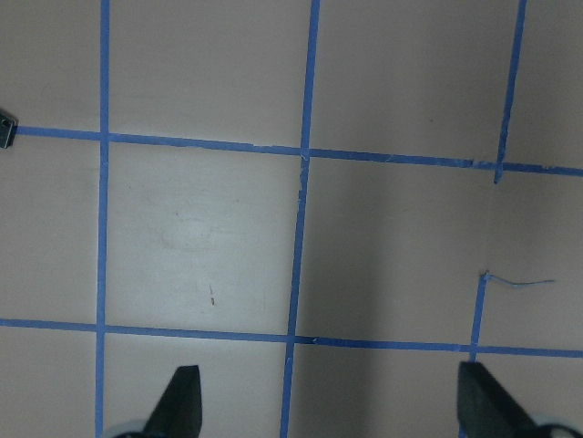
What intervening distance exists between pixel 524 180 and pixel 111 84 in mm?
515

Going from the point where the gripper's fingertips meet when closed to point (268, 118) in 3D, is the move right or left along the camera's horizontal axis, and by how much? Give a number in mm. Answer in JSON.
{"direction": "left", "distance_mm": 45}

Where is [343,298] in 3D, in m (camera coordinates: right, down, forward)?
(0.062, 0.103, 0.541)

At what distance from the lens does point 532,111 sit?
51.6 cm

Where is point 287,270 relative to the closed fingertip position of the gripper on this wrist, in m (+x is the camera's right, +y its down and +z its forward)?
(-0.022, 0.008, 0.373)

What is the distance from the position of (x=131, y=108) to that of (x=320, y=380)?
0.415 meters

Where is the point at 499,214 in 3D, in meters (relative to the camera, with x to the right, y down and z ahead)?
(0.258, -0.004, 0.533)

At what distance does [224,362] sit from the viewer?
0.548 metres

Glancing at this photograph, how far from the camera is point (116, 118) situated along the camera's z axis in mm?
499

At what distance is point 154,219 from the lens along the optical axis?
1.699 ft

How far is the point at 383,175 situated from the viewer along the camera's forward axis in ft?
1.707

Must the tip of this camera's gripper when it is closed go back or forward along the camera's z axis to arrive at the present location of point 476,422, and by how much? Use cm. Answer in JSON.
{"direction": "back", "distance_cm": 3.0}

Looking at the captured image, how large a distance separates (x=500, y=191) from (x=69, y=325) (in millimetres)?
569

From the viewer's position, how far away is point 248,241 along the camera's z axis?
52.6 centimetres

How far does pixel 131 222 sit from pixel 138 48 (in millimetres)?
204

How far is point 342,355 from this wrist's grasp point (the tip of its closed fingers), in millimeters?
413

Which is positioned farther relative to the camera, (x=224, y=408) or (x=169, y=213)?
(x=224, y=408)

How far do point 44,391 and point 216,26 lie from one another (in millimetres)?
509

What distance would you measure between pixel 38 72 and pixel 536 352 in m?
0.718

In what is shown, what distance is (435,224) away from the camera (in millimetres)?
532

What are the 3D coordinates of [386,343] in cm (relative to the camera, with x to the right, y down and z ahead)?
(11.9, 16.4, 55.2)

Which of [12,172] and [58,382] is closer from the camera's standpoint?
[12,172]

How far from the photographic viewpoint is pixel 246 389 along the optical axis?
1.818 ft

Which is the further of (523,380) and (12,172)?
(523,380)

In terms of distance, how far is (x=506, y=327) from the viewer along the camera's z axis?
556mm
